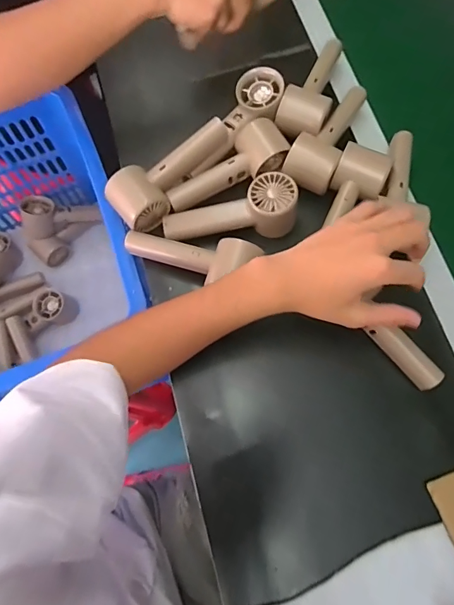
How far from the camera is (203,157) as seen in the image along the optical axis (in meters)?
0.482

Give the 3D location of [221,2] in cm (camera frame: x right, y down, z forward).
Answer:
(-0.6, -34.3, 45.9)

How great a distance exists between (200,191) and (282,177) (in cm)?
10.0

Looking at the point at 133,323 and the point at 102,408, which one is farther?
the point at 133,323

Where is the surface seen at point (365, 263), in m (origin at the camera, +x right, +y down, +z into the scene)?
(0.113, -0.032, 0.330)

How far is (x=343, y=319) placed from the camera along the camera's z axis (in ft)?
1.182

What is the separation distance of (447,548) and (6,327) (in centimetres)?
68.5

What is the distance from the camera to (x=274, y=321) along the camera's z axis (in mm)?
580

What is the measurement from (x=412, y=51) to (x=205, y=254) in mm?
518

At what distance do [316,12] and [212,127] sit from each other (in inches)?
11.49

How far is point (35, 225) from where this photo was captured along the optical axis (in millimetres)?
731

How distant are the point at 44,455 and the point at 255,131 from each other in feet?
1.336

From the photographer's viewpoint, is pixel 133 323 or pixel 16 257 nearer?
pixel 133 323

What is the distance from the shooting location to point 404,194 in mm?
455

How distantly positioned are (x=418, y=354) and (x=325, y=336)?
0.149 m

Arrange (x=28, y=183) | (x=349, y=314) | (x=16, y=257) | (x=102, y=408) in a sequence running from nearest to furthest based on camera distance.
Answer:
(x=102, y=408), (x=349, y=314), (x=28, y=183), (x=16, y=257)

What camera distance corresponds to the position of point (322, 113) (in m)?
0.475

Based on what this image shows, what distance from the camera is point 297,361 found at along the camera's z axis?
0.565 metres

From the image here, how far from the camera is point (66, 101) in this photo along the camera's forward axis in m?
0.572

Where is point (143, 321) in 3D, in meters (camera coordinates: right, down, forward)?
(-0.079, 0.018, 0.381)

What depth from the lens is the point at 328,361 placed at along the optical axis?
0.542m

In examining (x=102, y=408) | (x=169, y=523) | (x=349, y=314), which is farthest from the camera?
(x=169, y=523)

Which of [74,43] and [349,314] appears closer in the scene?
[349,314]
